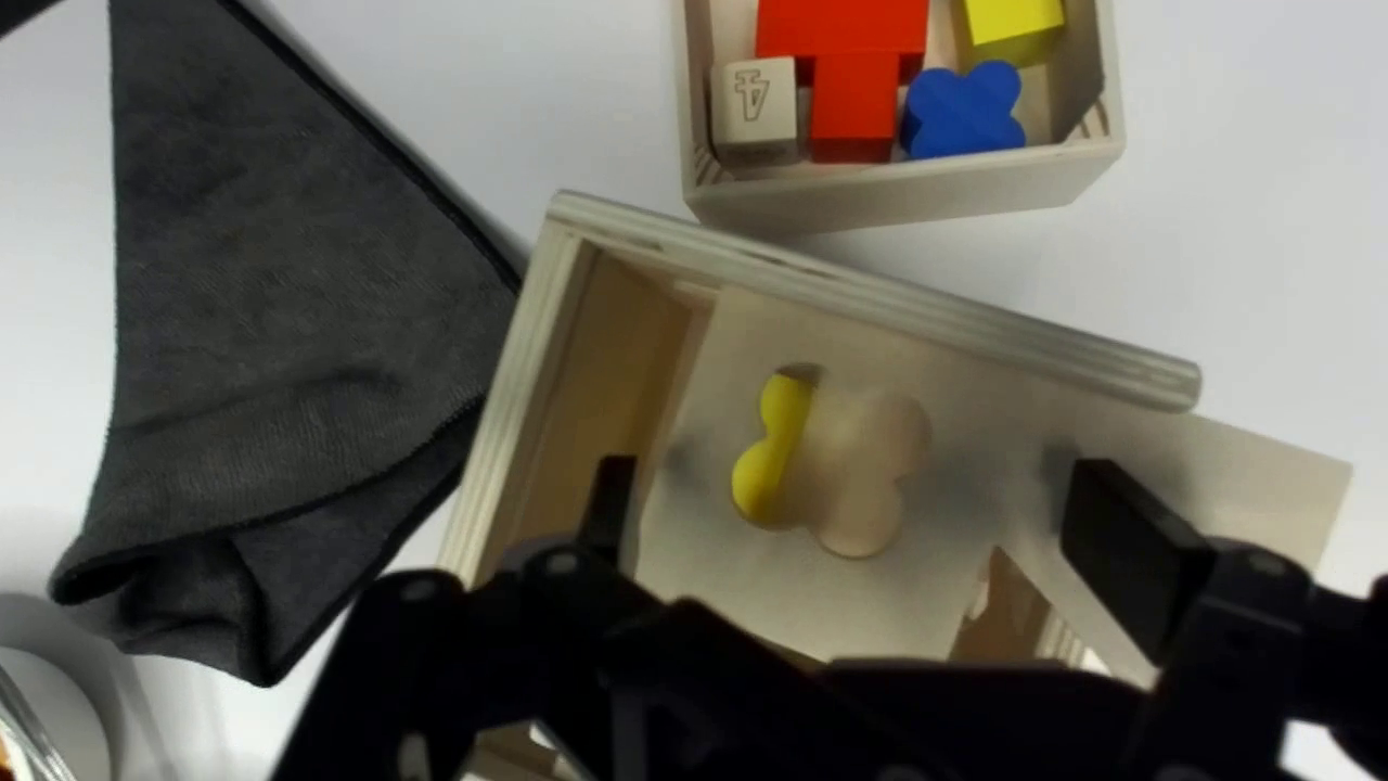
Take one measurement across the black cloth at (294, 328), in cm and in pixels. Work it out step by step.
Physical size ≈ 25.5 cm
Endpoints: (258, 684), (320, 79)
Size in pixels = √((320 - 258)² + (684 - 79)²) = 608 px
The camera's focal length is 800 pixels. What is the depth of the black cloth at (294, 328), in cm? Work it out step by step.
Depth = focal length · physical size / size in pixels = 800 · 25.5 / 608 = 33.6 cm
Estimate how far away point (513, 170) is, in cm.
32.9
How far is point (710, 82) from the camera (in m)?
0.283
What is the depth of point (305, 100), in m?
0.340
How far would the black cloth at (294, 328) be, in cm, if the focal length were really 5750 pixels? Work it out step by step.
Depth = focal length · physical size / size in pixels = 5750 · 25.5 / 608 = 241.2 cm
